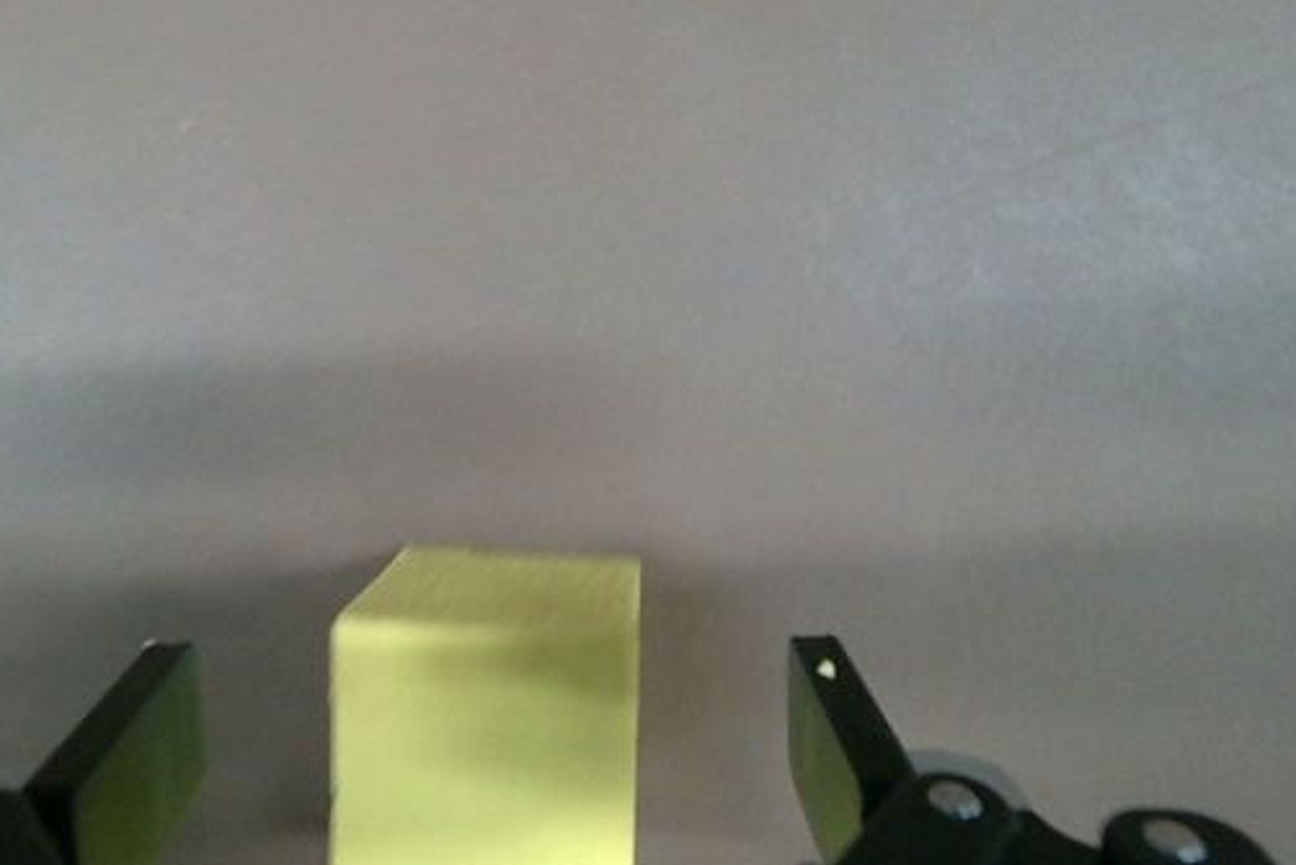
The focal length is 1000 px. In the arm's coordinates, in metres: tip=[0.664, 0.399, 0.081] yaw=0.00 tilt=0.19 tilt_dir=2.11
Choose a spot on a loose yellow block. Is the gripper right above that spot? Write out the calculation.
Loose yellow block: pixel (484, 721)
Where the gripper would land: (539, 571)
Gap right in the image ≈ -0.008 m
Gap up in the image ≈ -0.022 m
Image right, in the arm's axes = (cos(yaw), sin(yaw)) = (cos(0.00), sin(0.00)) = (1.000, 0.000)
Image up, in the arm's axes = (-sin(yaw), cos(yaw)) = (0.000, 1.000)
Move = gap right × image right + gap up × image up = -0.008 × (1.000, 0.000) + (-0.022) × (0.000, 1.000) = (-0.008, -0.022) m
Target = tip + move = (0.664, 0.399) + (-0.008, -0.022) = (0.656, 0.377) m
Distance to move = √((-0.008)² + (-0.022)²) = 0.023 m
Lined up (within 0.02 m)? 0.023 ≥ 0.02, so no
